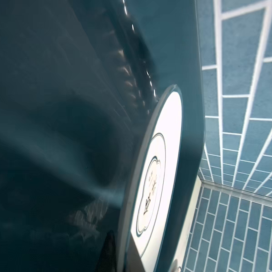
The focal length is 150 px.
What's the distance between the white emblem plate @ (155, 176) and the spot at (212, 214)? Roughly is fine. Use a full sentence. From the white emblem plate @ (155, 176) to the spot at (212, 214) it is 0.84 m.
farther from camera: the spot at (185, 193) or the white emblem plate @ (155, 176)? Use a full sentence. Of the spot at (185, 193) and the white emblem plate @ (155, 176), the one with the larger depth is the spot at (185, 193).
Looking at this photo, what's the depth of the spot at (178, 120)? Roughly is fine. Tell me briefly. The camera depth at the spot at (178, 120) is 0.18 m.
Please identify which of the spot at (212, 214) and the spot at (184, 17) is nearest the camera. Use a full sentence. Of the two, the spot at (212, 214) and the spot at (184, 17), the one nearest the camera is the spot at (184, 17).
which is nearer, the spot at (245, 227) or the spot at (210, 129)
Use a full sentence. Between the spot at (245, 227) and the spot at (210, 129), the one closer to the camera is the spot at (210, 129).
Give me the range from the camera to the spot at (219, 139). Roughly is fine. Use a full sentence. The spot at (219, 139) has a depth from the camera of 0.42 m.
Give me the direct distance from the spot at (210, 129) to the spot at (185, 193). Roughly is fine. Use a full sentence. Between the spot at (210, 129) and the spot at (185, 193), the distance is 0.18 m.
